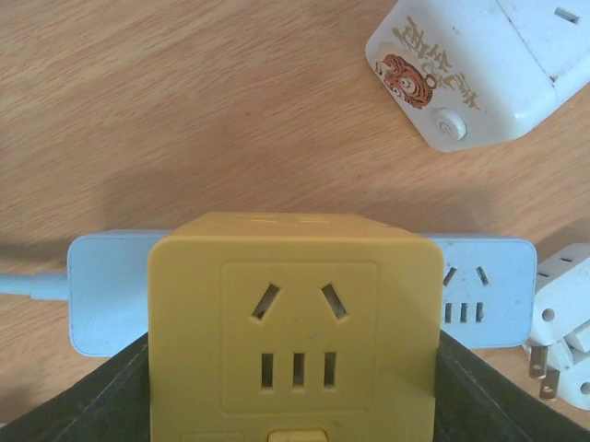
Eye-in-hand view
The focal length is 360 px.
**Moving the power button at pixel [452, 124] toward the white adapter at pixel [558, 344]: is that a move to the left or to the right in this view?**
right

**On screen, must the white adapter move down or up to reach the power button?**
up

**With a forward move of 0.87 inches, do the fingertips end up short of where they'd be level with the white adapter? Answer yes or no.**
yes

